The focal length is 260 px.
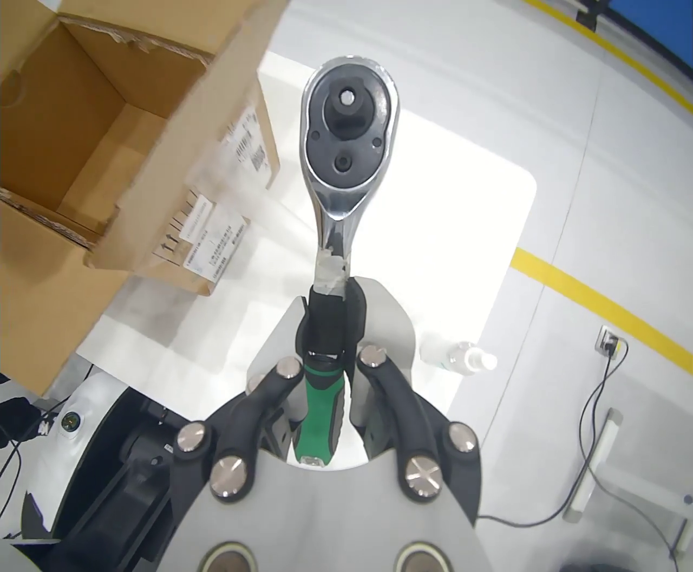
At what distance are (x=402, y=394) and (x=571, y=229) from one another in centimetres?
152.2

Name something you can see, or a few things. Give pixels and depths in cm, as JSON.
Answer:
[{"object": "small white bottle", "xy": [458, 357], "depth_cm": 28.7}, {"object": "ratchet wrench", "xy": [348, 134], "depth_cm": 9.3}]

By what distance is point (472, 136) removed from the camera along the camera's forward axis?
3.780ft

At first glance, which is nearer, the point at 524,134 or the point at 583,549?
the point at 583,549

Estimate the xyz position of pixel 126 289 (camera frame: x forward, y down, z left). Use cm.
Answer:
(38.5, -0.5, 32.0)

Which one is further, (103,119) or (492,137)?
(492,137)

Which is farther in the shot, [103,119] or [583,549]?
[583,549]

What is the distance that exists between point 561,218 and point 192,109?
1.498 meters

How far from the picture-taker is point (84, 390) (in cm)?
63.9

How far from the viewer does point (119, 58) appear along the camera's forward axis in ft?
0.973

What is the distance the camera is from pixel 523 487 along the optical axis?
2.973 ft

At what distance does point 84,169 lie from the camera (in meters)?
0.395

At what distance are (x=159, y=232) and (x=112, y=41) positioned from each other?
0.940 feet

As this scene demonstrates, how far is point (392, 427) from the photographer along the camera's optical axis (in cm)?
7.0

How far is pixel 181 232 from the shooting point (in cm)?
25.4

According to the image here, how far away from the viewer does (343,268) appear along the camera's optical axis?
11.7cm

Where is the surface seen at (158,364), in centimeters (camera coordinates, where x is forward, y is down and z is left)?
(37.2, 10.5, 25.8)

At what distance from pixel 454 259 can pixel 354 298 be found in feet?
1.122
